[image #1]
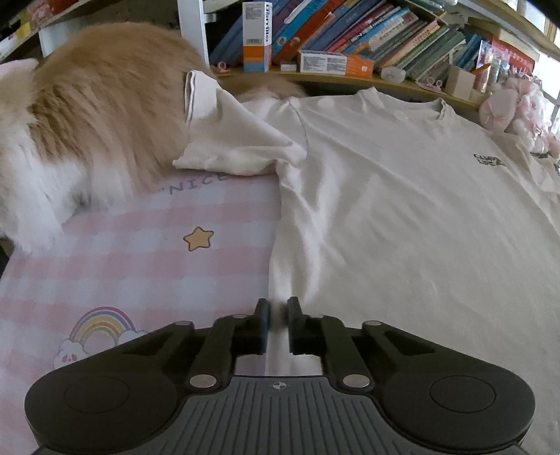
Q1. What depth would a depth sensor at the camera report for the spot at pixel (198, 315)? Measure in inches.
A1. 6.5

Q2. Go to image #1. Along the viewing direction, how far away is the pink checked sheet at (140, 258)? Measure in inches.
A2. 7.7

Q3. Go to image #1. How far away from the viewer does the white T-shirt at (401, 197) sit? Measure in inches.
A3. 9.6

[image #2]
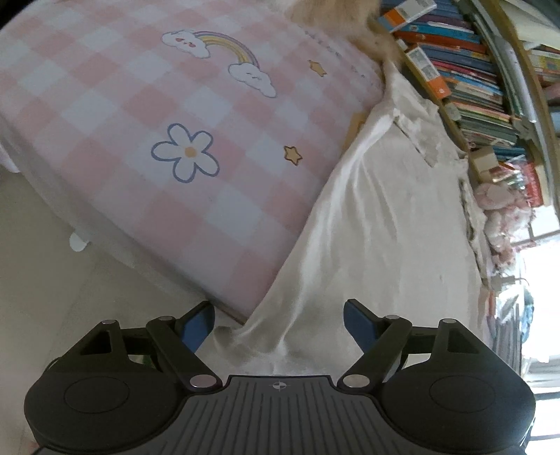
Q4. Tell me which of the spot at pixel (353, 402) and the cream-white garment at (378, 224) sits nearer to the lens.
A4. spot at pixel (353, 402)

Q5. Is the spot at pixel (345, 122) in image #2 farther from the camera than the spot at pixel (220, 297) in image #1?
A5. Yes

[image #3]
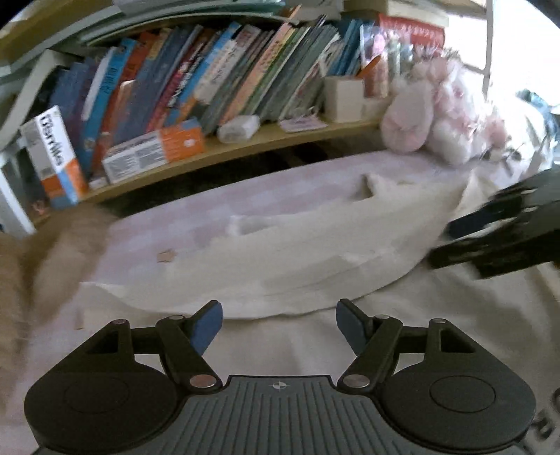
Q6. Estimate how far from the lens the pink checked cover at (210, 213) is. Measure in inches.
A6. 11.8

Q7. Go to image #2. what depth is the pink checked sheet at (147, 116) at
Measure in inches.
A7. 4.8

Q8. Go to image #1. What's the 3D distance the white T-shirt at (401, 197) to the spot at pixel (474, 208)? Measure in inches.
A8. 3.9

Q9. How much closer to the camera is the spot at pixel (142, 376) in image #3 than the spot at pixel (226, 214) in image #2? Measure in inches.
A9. 3.2

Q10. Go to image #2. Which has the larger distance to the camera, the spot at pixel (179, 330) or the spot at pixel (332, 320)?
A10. spot at pixel (332, 320)

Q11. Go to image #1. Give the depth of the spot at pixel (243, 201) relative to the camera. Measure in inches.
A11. 9.4

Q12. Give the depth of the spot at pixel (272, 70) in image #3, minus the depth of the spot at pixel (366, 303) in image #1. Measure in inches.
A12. 6.8

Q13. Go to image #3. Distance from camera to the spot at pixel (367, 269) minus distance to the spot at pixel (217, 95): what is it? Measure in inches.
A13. -5.6

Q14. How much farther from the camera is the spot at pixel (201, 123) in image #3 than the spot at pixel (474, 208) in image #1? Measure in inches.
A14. 5.0

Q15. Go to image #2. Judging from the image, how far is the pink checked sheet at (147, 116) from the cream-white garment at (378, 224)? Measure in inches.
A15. 7.9

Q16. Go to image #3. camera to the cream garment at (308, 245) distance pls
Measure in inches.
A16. 9.0

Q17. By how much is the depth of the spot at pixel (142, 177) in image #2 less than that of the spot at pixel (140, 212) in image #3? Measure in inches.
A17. 8.0

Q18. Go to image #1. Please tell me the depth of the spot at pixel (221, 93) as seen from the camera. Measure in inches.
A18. 11.6

